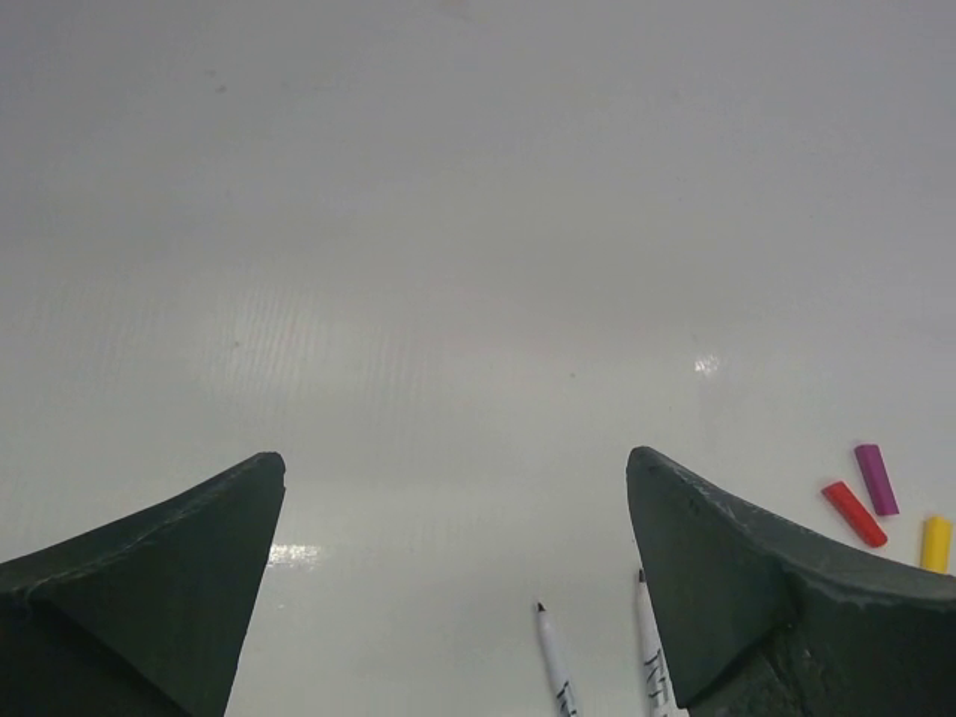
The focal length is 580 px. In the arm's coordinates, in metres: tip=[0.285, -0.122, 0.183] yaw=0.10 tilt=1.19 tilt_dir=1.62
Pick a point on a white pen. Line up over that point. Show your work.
White pen: pixel (559, 678)
Spot straight below the gripper: (423, 519)
Error right in the image ≈ 0.070 m
Error up in the image ≈ -0.076 m
Image right, in the arm's axes = (cos(yaw), sin(yaw)) = (cos(0.10), sin(0.10)) = (0.995, 0.100)
Image up, in the arm's axes = (-sin(yaw), cos(yaw)) = (-0.100, 0.995)
Move = error right · image right + error up · image up = 0.070 · (0.995, 0.100) + (-0.076) · (-0.100, 0.995) = (0.077, -0.069) m
Goal = tip + move = (0.285, -0.122) + (0.077, -0.069) = (0.362, -0.191) m
Length of the move = √(0.077² + (-0.069)²) = 0.103 m
Lined up before the move (within 0.02 m)? 0.103 ≥ 0.02, so no
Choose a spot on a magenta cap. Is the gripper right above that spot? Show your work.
Magenta cap: pixel (868, 454)
Spot straight below the gripper: (423, 519)
Error right in the image ≈ 0.260 m
Error up in the image ≈ 0.039 m
Image right, in the arm's axes = (cos(yaw), sin(yaw)) = (cos(0.10), sin(0.10)) = (0.995, 0.100)
Image up, in the arm's axes = (-sin(yaw), cos(yaw)) = (-0.100, 0.995)
Move = error right · image right + error up · image up = 0.260 · (0.995, 0.100) + 0.039 · (-0.100, 0.995) = (0.255, 0.065) m
Goal = tip + move = (0.285, -0.122) + (0.255, 0.065) = (0.540, -0.057) m
Length of the move = √(0.255² + 0.065²) = 0.263 m
Lined up (within 0.02 m)? 0.263 ≥ 0.02, so no
